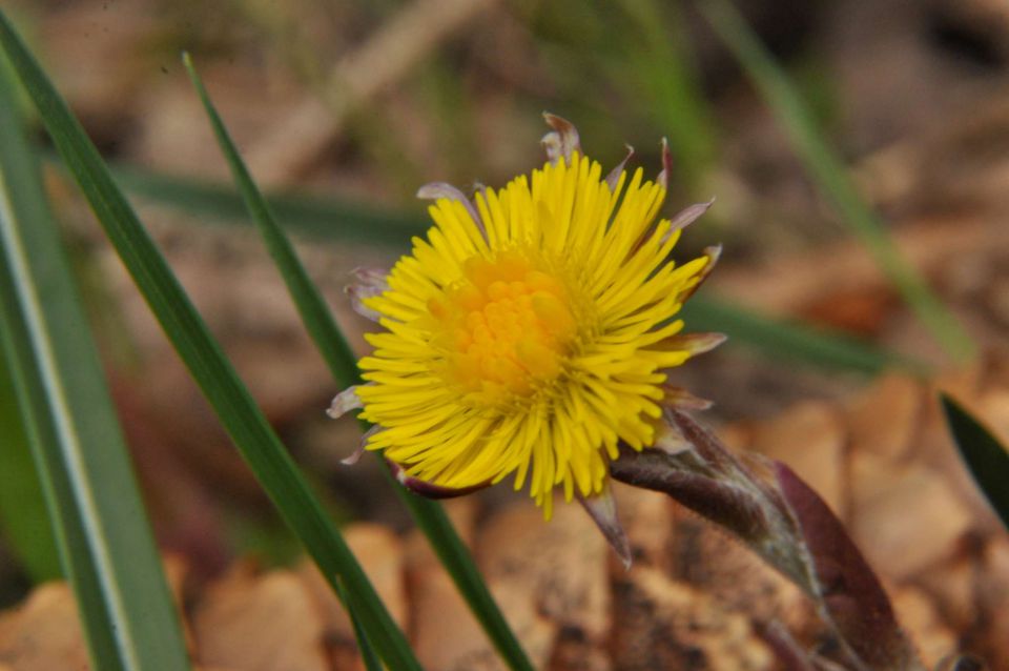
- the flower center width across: 0.4 inches
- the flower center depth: 4.5 inches
